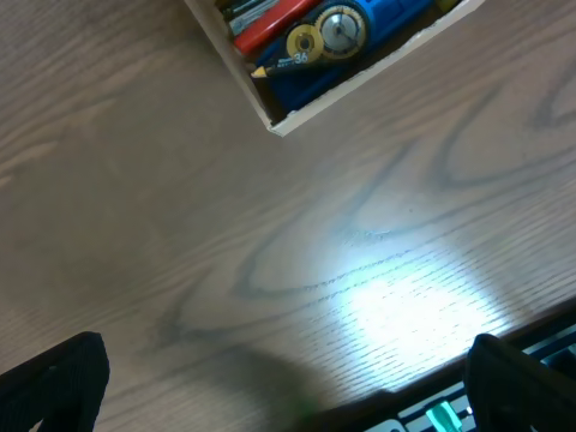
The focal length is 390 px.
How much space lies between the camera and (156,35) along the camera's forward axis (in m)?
0.353

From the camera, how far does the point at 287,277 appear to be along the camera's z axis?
0.374 metres

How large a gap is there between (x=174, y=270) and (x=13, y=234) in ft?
0.576

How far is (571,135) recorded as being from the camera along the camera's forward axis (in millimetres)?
331

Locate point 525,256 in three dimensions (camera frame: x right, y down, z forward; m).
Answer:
(0.212, 0.036, 0.349)

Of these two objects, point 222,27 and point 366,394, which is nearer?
point 222,27

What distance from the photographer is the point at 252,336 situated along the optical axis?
386 mm

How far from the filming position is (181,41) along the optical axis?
35.1 centimetres

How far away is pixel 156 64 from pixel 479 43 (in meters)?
0.284

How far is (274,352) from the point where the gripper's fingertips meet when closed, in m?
0.308

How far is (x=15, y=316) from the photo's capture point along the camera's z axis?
40.9cm

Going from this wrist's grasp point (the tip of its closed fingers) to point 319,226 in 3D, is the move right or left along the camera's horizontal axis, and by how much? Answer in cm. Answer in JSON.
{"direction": "right", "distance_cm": 3.2}

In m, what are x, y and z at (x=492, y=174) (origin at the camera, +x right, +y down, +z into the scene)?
(0.179, -0.036, 0.342)

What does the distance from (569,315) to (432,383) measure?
13.7 centimetres

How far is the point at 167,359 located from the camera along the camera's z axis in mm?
399

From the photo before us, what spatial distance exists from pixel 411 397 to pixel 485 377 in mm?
326

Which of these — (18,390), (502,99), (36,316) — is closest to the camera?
(18,390)

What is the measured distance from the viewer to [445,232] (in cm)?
35.3

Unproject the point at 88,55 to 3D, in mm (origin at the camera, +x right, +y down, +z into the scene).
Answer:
(-188, -151, 361)

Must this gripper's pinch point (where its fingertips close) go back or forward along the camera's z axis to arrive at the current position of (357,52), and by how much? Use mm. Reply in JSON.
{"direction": "forward", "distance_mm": 207}

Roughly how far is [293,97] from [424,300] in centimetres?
22.0

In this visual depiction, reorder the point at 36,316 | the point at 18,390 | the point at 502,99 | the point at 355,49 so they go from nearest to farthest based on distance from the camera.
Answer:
the point at 18,390 < the point at 355,49 < the point at 502,99 < the point at 36,316

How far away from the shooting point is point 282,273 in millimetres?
374

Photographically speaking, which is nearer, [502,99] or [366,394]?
[502,99]

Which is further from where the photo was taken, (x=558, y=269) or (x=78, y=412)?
(x=558, y=269)

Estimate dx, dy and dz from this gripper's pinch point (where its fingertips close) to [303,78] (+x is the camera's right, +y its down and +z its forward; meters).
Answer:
(0.015, -0.149, 0.231)
